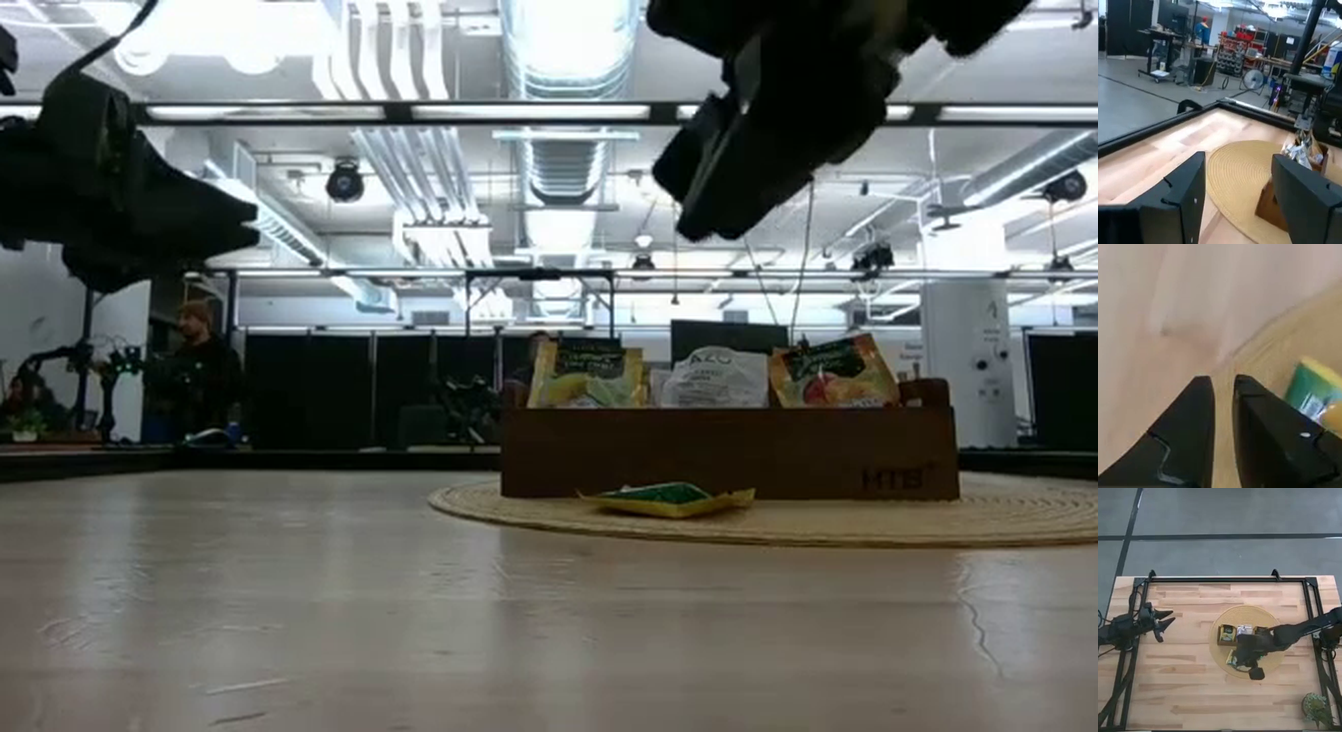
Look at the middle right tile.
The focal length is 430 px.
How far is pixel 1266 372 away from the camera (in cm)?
23.0

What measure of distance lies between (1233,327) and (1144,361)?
0.052 metres

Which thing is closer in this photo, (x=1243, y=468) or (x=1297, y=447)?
(x=1297, y=447)

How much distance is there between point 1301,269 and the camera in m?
0.243

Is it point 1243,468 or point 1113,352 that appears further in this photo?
point 1113,352

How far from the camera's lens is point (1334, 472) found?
0.064 m

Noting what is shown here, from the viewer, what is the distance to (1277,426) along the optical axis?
7.9cm

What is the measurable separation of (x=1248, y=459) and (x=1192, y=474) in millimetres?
29

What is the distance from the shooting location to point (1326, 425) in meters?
0.218

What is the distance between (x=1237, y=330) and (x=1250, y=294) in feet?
0.074

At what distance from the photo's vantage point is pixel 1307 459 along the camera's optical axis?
0.068 metres

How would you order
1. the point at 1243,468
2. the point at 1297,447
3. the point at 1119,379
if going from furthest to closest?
1. the point at 1119,379
2. the point at 1243,468
3. the point at 1297,447

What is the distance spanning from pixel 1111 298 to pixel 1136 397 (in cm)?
6.1

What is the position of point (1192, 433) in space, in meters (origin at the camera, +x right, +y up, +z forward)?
(-0.005, -0.011, 0.075)

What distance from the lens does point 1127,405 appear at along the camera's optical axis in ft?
0.758

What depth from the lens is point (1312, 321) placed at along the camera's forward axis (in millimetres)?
235

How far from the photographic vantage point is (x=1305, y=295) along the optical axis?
9.41 inches

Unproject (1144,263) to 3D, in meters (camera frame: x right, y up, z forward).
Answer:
(-0.045, 0.062, 0.251)

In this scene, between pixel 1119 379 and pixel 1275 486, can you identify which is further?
pixel 1119 379

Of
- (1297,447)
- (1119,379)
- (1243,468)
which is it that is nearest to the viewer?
(1297,447)

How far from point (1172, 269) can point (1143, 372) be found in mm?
63

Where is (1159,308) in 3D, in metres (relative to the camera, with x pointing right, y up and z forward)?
(-0.035, 0.033, 0.243)

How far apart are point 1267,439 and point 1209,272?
0.183m
